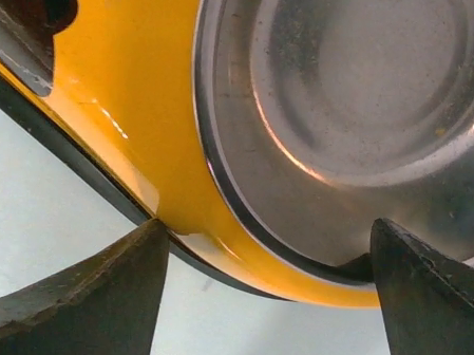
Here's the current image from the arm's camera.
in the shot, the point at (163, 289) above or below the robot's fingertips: Below.
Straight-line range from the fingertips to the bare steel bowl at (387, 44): 76 millimeters.
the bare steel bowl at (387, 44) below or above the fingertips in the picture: Above.
